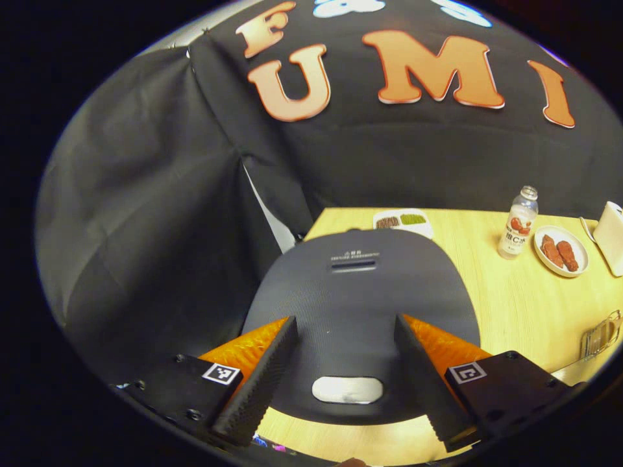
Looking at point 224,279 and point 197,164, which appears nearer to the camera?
point 197,164

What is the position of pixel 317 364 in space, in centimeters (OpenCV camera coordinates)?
(0.0, 11.6, 13.2)

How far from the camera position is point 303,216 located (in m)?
1.017

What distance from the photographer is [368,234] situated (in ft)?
0.821

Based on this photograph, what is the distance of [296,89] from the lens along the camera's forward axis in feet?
1.604

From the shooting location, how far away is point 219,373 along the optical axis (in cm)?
6.6

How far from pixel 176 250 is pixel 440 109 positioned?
0.898m

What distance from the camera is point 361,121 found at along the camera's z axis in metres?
0.500

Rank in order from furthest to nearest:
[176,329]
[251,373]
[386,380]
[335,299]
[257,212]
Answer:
[257,212] > [176,329] > [335,299] > [386,380] > [251,373]

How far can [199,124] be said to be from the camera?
0.625m

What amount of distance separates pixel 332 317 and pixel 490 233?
525 millimetres

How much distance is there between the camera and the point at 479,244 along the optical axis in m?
0.396

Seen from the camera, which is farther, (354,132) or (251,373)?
(354,132)

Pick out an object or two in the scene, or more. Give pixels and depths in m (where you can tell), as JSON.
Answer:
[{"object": "silver button", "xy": [348, 390]}, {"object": "holder", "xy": [598, 338]}, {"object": "dark grey rice cooker", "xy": [355, 291], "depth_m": 0.184}]

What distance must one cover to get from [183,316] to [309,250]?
2.069 ft

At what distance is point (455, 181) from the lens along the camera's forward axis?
1.550ft

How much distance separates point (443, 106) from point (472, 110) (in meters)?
0.081

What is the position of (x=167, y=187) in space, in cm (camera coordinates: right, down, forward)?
(-47.2, -16.8, 53.6)
